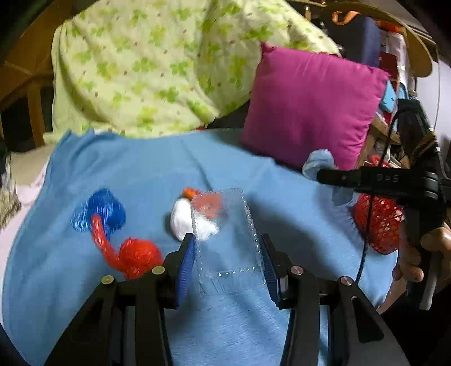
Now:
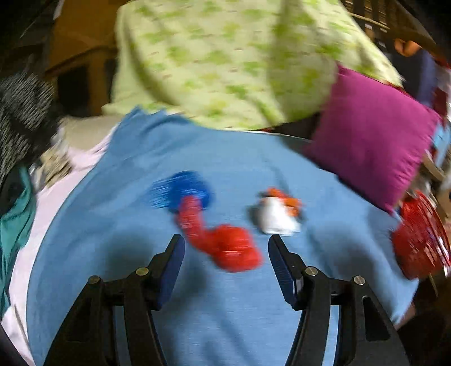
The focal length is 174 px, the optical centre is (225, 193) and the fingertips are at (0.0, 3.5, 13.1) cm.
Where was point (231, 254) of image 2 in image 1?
[138, 270]
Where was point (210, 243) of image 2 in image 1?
[120, 260]
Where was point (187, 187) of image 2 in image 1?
[98, 205]
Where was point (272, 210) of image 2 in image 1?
[183, 213]
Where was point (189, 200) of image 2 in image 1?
[97, 219]
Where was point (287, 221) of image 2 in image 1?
[202, 223]
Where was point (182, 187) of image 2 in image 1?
[95, 206]
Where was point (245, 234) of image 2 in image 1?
[151, 247]
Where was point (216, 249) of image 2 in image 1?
[125, 266]
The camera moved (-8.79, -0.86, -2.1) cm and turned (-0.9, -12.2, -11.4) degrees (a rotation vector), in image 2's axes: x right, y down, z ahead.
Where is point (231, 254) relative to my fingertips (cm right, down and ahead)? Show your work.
Match in image 1: (138, 270)
Lens distortion: too large to triangulate
Estimated depth ≈ 21.2 cm
Right of the camera ≈ 0.8 cm
Down from the camera ≈ 7.9 cm
Offset = (right, down, depth) - fingertips = (0.8, 7.9, 21.2) - (0.0, 3.5, 13.1) = (0.8, 4.4, 8.1) cm
Would the fingertips close on that exact spot? no
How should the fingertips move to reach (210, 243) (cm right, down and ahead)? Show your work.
Match in image 1: (120, 260)
Lens distortion: too large to triangulate
Estimated depth ≈ 22.8 cm
Right of the camera ≈ -2.0 cm
Down from the camera ≈ 6.7 cm
Offset = (right, down, depth) - fingertips = (-2.0, 6.7, 22.8) - (0.0, 3.5, 13.1) = (-2.0, 3.2, 9.7) cm
Would the fingertips close on that exact spot? no
